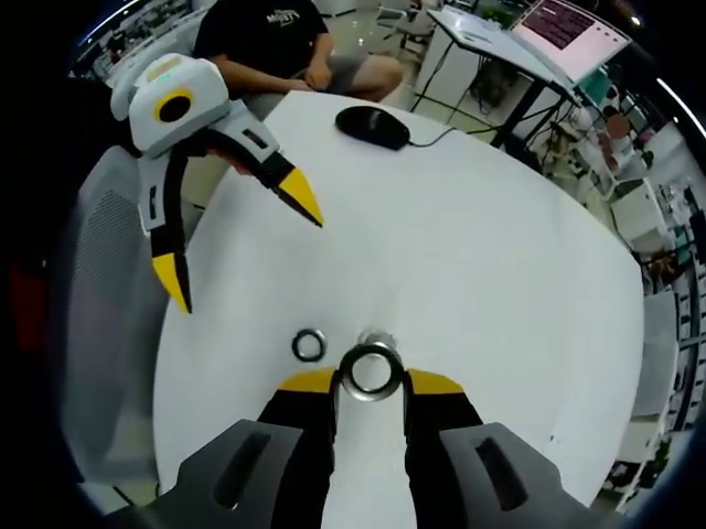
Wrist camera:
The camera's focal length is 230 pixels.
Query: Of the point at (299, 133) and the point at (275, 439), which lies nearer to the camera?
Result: point at (275, 439)
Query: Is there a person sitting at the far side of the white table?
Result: Yes, a person in a dark T-shirt is sitting there.
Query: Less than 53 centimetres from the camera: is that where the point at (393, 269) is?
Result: yep
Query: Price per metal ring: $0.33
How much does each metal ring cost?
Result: Each metal ring costs $0.33.
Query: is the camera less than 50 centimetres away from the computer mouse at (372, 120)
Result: yep
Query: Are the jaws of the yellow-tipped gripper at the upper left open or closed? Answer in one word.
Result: Open
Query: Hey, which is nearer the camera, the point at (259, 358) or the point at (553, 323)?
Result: point at (259, 358)
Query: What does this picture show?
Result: A yellow-tipped gripper holds a metal ring over a white table, with another ring, a black mouse, a second gripper and a seated person also in view.
